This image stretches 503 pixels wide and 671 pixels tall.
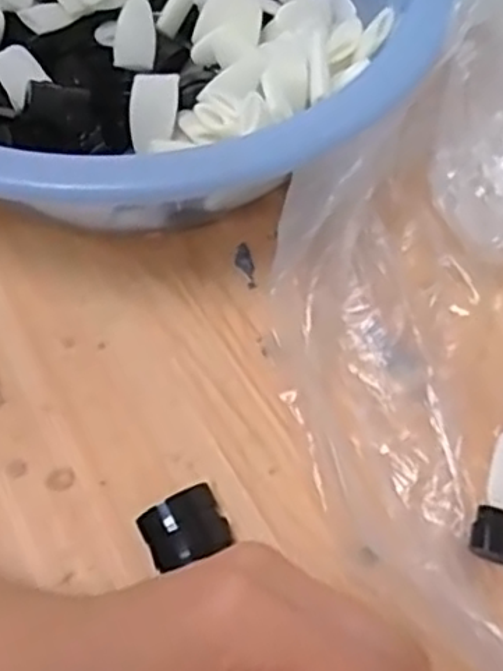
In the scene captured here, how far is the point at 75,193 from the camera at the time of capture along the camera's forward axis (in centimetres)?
32.8

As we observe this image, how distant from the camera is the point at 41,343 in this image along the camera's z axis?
1.347 ft

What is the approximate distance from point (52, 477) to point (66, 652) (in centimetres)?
16.1

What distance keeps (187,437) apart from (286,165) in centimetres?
13.6

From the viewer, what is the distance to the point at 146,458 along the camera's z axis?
385 millimetres

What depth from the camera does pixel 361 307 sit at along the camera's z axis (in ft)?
1.32

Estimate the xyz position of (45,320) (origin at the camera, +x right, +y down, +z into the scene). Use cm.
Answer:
(-10.6, -0.8, 41.7)

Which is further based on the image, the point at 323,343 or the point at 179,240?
the point at 179,240

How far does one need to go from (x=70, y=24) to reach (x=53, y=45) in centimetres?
2.0

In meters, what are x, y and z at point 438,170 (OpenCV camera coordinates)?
(0.093, -0.083, 0.410)

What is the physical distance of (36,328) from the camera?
1.361 feet

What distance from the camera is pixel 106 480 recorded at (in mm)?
379

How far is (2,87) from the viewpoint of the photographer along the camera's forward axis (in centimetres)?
46.7

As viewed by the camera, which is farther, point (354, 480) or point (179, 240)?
point (179, 240)

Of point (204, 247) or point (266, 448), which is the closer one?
point (266, 448)

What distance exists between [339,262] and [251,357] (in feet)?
0.21

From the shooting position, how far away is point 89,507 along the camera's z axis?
376mm

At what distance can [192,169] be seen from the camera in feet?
1.07

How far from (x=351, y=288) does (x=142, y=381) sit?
0.365 feet

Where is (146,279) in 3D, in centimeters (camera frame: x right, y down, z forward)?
(-5.6, -3.0, 43.3)

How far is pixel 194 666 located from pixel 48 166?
204 mm
